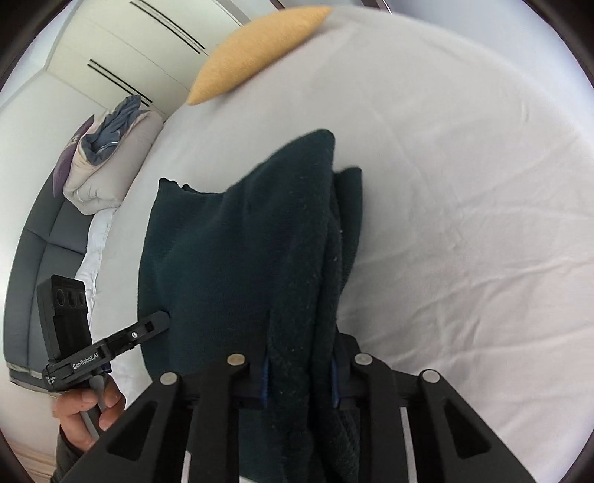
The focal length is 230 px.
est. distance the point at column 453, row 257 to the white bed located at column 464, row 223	3 centimeters
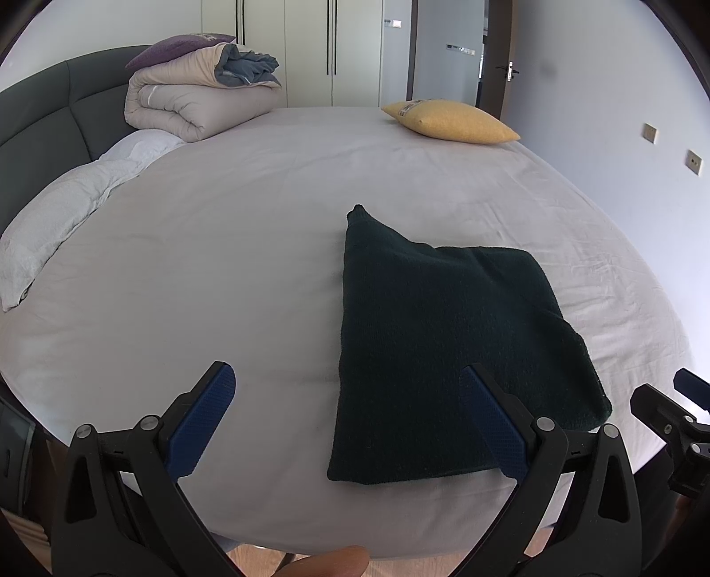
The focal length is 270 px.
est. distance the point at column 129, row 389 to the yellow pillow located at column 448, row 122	90 centimeters
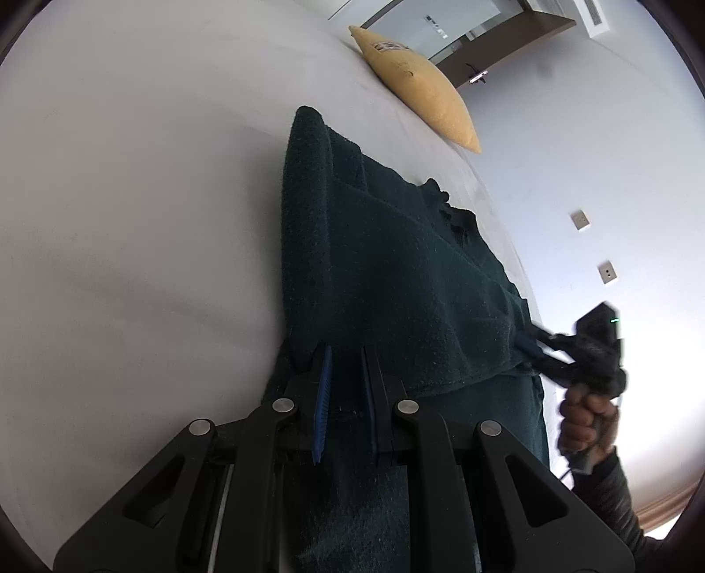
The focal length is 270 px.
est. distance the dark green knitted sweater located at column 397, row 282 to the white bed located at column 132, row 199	15 centimeters
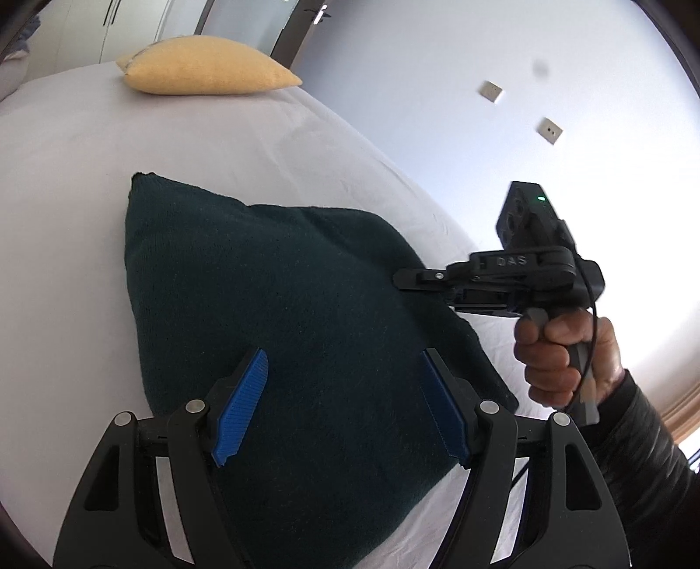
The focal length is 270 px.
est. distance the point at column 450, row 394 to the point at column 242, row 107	56 centimeters
